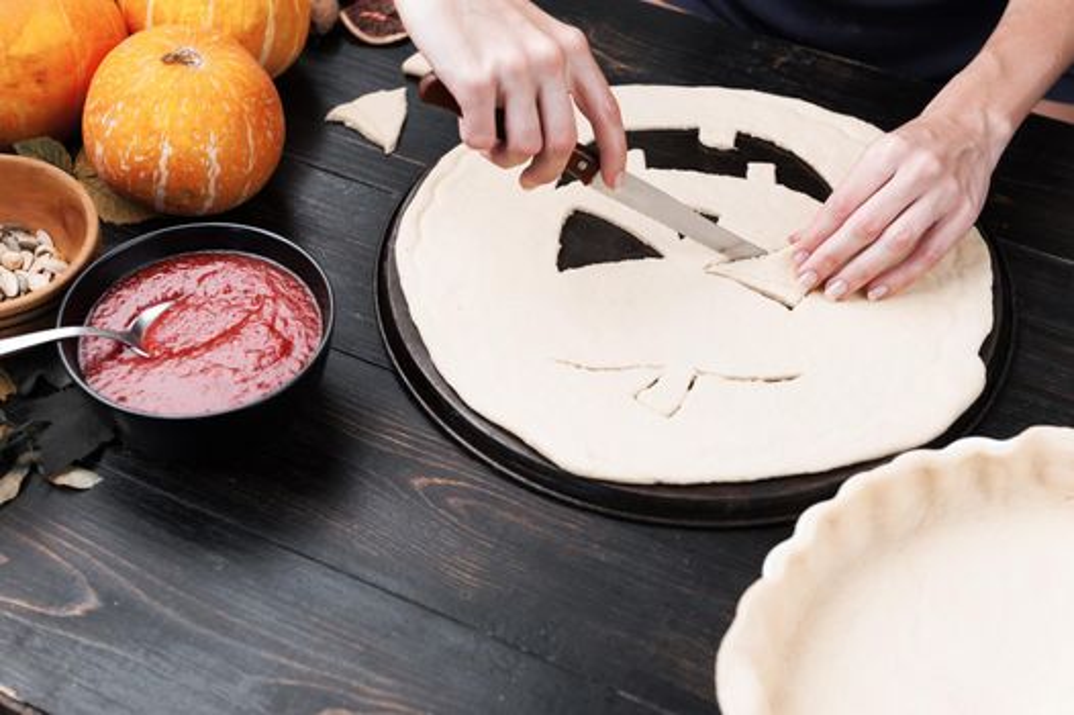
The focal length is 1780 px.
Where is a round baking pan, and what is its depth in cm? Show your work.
Position in the image: (640, 497)
Edge pixels: (407, 387), (964, 436)
Size in the image = sqrt((964 - 407)^2 + (436 - 387)^2) = 559 px
Actual size ≈ 27.5 cm
Distance from the camera = focal length * actual size / size in the image = 1780 * 27.5 / 559 = 87.6 cm
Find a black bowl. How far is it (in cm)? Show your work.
Position in the image: (213, 423)
Edge pixels: (174, 227), (223, 454)
Size in the image = sqrt((223 - 174)^2 + (454 - 227)^2) = 232 px
Actual size ≈ 11.2 cm
Distance from the camera = focal length * actual size / size in the image = 1780 * 11.2 / 232 = 85.9 cm
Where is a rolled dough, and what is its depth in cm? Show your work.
Position in the image: (687, 315)
Edge pixels: (401, 270), (977, 356)
Size in the image = sqrt((977 - 401)^2 + (356 - 270)^2) = 582 px
Actual size ≈ 30.5 cm
Distance from the camera = focal length * actual size / size in the image = 1780 * 30.5 / 582 = 93.3 cm
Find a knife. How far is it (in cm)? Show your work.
Position in the image: (623, 193)
Edge pixels: (419, 86), (762, 254)
Size in the image = sqrt((762 - 419)^2 + (254 - 86)^2) = 382 px
Actual size ≈ 20.6 cm
Distance from the camera = focal length * actual size / size in the image = 1780 * 20.6 / 382 = 96.0 cm
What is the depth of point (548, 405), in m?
0.893
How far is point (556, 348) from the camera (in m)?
0.922
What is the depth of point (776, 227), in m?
1.006
